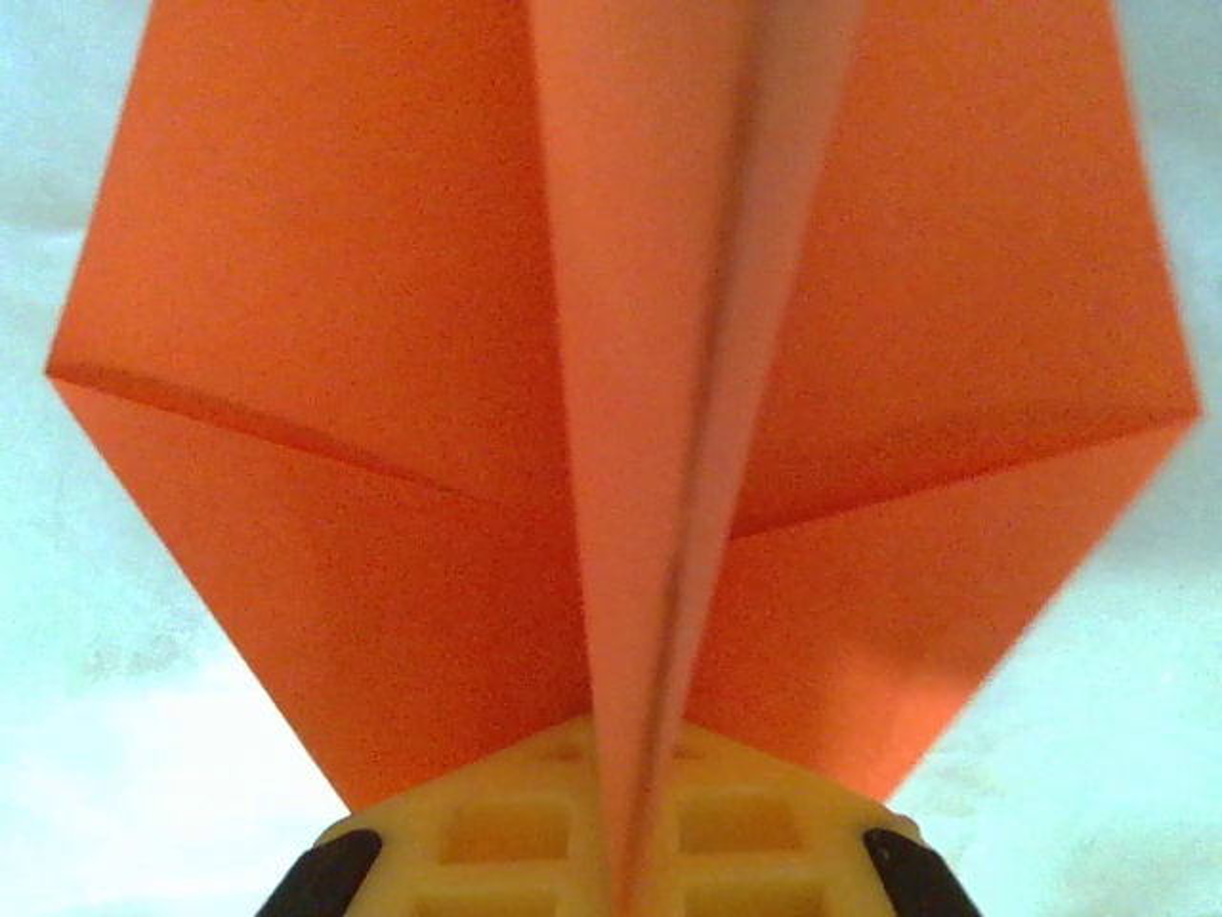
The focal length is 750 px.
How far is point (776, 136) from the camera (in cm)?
7.0
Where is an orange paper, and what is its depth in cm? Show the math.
Pixel: (711, 358)
Endpoints: (98, 444), (1173, 444)
Size in the image = 1173 − 98 = 1075 px
Physical size ≈ 11.5 cm
Depth = focal length × physical size ÷ size in the image = 750 × 11.5 ÷ 1075 = 8.0 cm
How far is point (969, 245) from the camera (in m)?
0.074
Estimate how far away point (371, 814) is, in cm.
6.7
